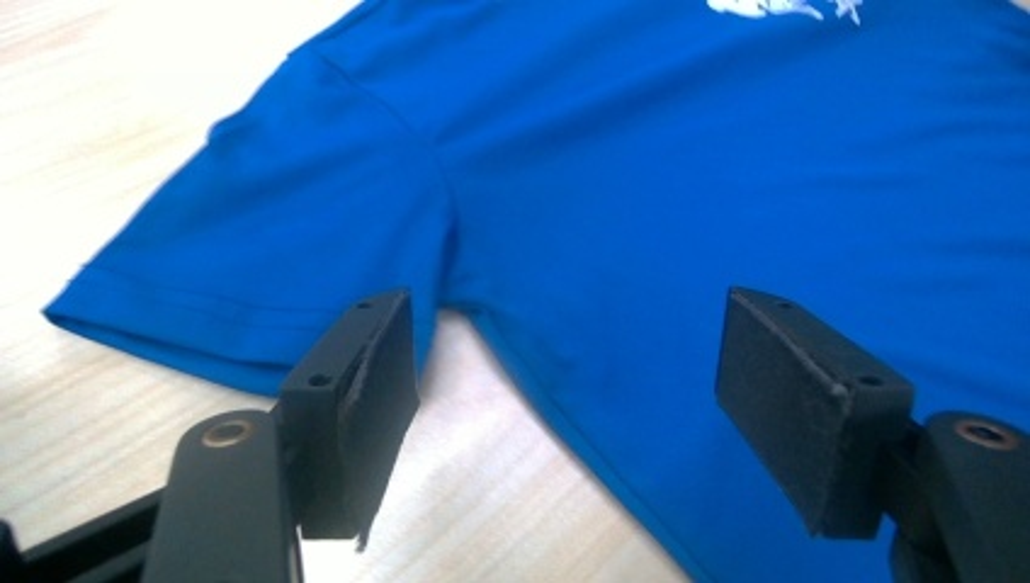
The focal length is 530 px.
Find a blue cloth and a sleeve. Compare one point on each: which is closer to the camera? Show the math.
Blue cloth: at (567, 163), depth ≈ 21.0 cm
Sleeve: at (295, 224), depth ≈ 18.8 cm
Compare the depths: 18.8 < 21.0
Answer: sleeve
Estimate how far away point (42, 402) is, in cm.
15.2
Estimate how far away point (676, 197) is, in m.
0.205
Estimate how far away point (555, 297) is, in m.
0.179
